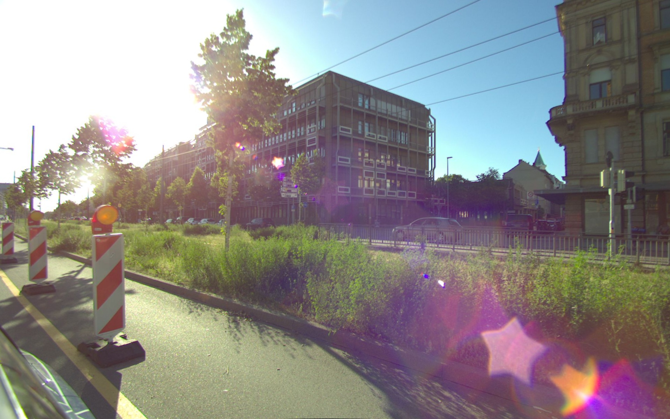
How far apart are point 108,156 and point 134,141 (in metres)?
1.40

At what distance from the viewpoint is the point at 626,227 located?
22422mm

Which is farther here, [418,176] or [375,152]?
[418,176]

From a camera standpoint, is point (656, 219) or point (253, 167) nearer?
point (656, 219)

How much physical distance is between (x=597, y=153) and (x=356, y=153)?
3092 cm

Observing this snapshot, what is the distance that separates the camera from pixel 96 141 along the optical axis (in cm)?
1484

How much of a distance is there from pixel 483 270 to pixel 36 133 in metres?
40.9

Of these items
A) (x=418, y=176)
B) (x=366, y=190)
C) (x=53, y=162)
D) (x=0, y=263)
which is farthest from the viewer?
(x=418, y=176)

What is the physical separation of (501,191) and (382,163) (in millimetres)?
21271

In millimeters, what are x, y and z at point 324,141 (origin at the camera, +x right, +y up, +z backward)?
(-822, 9016, -48324)

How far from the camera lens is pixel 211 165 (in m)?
73.1

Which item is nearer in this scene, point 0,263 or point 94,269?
point 94,269

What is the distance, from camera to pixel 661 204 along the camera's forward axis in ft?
79.5

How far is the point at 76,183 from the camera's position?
22378 mm

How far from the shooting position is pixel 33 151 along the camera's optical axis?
1303 inches

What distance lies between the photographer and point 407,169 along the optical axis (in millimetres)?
56624

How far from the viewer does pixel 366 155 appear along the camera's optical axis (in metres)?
52.9

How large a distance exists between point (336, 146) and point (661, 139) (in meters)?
33.5

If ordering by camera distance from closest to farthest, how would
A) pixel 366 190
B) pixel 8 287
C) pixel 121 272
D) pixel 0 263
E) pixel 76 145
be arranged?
pixel 8 287 < pixel 121 272 < pixel 0 263 < pixel 76 145 < pixel 366 190

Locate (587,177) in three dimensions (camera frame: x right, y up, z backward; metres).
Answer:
(17.48, 2.05, -23.62)

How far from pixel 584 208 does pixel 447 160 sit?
1829 centimetres

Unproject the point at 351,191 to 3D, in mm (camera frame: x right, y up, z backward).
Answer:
(3171, 2325, -50209)

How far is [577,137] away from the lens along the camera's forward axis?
24.1 m
